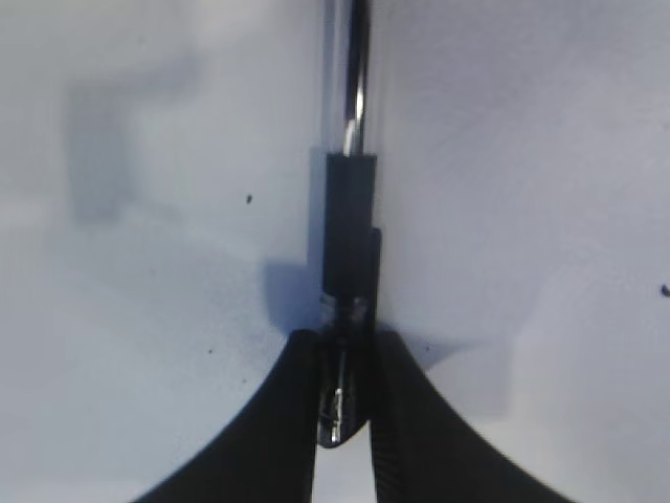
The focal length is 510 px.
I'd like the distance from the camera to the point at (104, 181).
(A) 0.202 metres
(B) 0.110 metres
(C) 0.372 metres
B

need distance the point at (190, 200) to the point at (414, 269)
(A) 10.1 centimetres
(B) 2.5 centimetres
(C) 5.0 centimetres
C

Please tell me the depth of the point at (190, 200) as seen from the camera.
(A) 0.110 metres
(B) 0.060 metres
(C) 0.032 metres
A

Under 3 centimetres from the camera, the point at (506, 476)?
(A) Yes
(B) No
B

